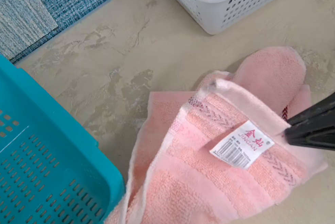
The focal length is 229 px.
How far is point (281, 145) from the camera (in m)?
0.172
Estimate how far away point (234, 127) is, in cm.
16.8
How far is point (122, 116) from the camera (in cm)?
34.4
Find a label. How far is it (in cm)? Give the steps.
Position in the image: (242, 144)
Edge pixels: (225, 162), (260, 130)
Apparent span = √((260 - 225)² + (162 - 130)²) = 47 px
Real span ≈ 3.5 cm
Depth = focal length × real span / apparent span = 229 × 3.5 / 47 = 17.1 cm
